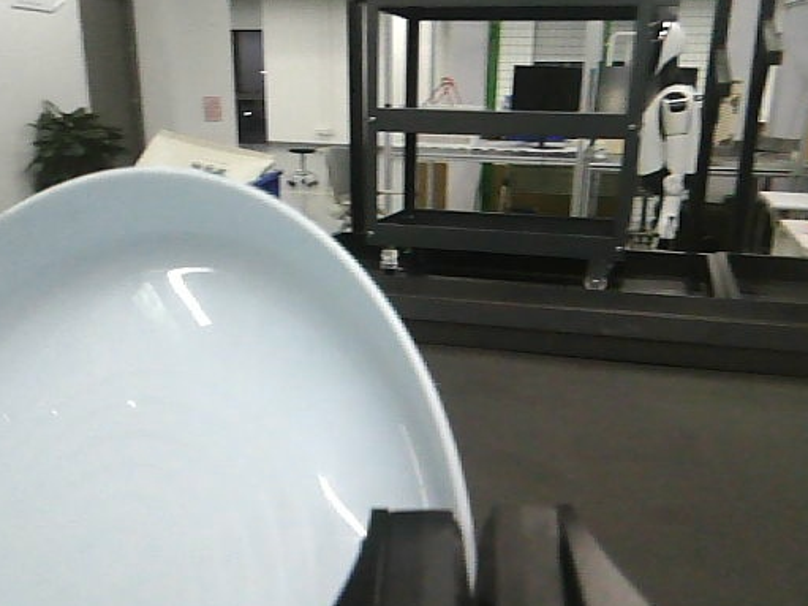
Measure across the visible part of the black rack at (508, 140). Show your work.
Actual size ≈ 68.4 cm
Edges: (351, 140), (638, 140)
Size in pixels = 638 - 351 = 287 px
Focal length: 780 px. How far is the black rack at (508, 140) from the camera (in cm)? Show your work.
Distance from the camera = focal length * actual size / size in pixels = 780 * 68.4 / 287 = 185.9 cm
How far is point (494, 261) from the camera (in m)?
2.05
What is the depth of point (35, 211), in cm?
19.1
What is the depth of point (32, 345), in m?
0.20
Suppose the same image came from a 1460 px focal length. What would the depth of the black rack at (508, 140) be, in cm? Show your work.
Distance from the camera = focal length * actual size / size in pixels = 1460 * 68.4 / 287 = 348.0 cm
